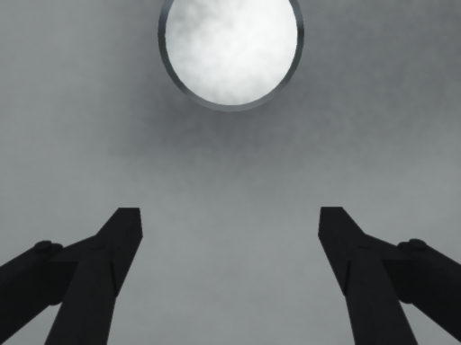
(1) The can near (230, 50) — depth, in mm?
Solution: 162
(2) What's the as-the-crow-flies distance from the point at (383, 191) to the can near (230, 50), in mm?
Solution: 225
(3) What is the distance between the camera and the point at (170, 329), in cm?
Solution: 38.3
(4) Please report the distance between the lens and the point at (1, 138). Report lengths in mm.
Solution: 301
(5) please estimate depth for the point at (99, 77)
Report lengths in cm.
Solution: 28.4
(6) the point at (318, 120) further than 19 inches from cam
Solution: no
